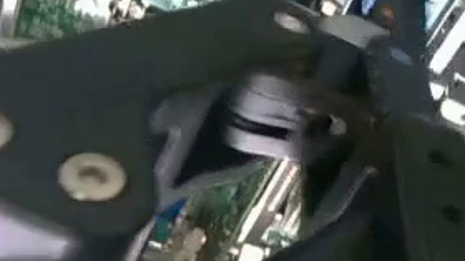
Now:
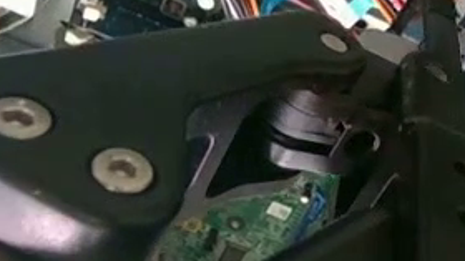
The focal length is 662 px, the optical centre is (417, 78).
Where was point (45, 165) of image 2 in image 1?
on the gripper
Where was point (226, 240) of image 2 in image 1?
hidden
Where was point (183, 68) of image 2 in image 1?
on the gripper
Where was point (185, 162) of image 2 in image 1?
on the gripper
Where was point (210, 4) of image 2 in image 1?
out of view
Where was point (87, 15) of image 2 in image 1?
out of view
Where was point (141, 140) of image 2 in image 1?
on the gripper
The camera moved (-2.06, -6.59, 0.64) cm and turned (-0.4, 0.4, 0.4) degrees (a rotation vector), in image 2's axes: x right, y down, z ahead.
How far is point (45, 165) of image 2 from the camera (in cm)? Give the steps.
Match in image 1: it moves with the camera, so can't triangulate
Estimated depth: about 6.6 cm
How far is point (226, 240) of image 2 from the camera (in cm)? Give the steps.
Match in image 1: hidden, so can't triangulate
Estimated depth: about 41.7 cm
